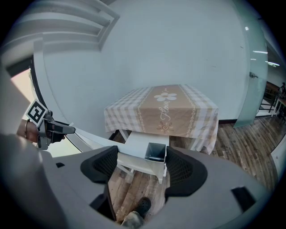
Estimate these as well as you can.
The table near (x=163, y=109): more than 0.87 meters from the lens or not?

no

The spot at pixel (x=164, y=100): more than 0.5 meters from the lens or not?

no

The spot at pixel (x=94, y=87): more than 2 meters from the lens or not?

no

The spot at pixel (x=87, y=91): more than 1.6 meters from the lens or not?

no

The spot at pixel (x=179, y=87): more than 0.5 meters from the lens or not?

yes

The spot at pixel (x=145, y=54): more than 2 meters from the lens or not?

no

